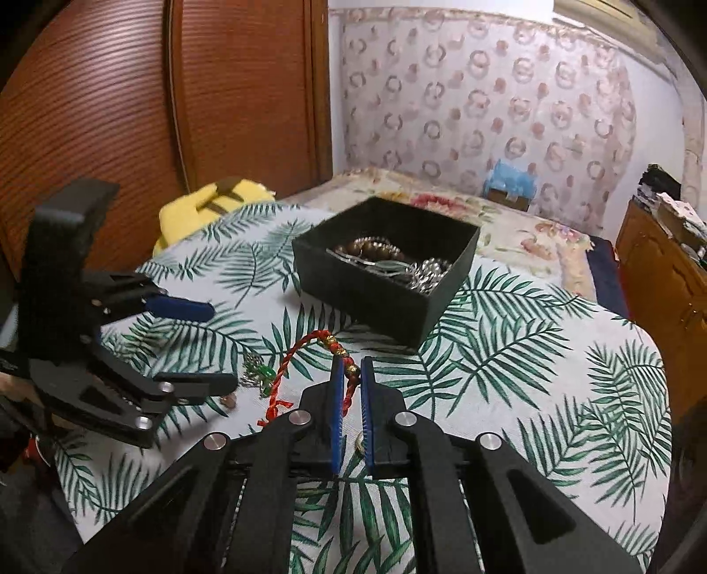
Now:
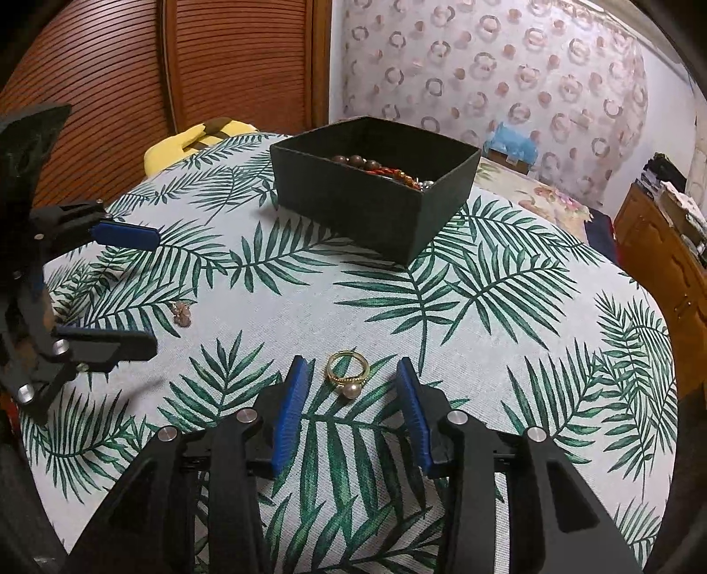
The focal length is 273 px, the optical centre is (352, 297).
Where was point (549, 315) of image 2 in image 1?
[542, 377]
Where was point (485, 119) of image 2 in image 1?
[483, 158]
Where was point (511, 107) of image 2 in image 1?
[507, 142]
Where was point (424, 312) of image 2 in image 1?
[433, 390]
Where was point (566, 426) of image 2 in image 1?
[554, 471]
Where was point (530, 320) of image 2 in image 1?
[523, 385]
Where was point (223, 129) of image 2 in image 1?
[235, 189]
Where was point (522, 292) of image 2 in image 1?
[517, 360]
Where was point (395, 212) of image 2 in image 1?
[406, 309]
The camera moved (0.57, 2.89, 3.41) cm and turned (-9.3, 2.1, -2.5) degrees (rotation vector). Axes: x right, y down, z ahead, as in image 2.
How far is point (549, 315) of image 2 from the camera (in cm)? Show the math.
Match in image 1: (542, 377)
Lens distortion: too large to triangulate
Depth ≈ 15.3 cm
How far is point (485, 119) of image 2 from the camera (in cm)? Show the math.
Match in image 1: (483, 158)
Lens distortion: too large to triangulate
Depth ≈ 145.6 cm
